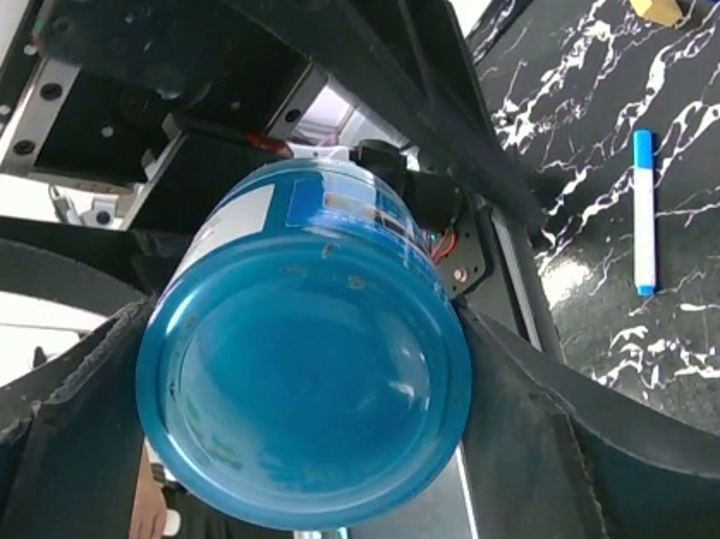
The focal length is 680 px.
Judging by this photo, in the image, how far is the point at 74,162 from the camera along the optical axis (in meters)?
0.20

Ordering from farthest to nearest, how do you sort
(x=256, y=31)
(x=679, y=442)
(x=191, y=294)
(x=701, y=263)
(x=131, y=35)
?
1. (x=701, y=263)
2. (x=256, y=31)
3. (x=131, y=35)
4. (x=191, y=294)
5. (x=679, y=442)

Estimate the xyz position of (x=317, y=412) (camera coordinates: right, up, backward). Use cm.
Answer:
(-0.8, -2.7, -12.8)

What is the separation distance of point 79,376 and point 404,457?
0.06 m

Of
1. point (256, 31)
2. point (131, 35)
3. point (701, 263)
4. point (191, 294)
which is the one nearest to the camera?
point (191, 294)

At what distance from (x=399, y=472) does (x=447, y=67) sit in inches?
4.46

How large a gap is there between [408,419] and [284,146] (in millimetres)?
124

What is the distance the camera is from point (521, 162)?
0.65 meters

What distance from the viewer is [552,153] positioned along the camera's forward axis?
2.003 feet

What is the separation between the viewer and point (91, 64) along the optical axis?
162 mm

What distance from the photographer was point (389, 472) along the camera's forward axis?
0.432 feet

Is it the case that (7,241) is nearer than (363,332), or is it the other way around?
(363,332)

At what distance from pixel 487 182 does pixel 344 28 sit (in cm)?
4.9

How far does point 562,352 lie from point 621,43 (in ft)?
0.85

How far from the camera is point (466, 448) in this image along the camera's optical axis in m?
0.13

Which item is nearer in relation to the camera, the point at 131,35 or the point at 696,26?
the point at 131,35

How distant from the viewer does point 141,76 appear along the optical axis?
172 mm

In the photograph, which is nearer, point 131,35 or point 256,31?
point 131,35

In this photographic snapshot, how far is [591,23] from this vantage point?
1.905 ft

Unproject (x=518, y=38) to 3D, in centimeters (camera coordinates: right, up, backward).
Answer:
(15.8, 23.2, -67.2)

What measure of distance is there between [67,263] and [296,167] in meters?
0.07

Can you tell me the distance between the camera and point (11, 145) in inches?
6.94

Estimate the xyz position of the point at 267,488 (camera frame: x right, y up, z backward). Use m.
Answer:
(-0.018, -0.042, -0.131)
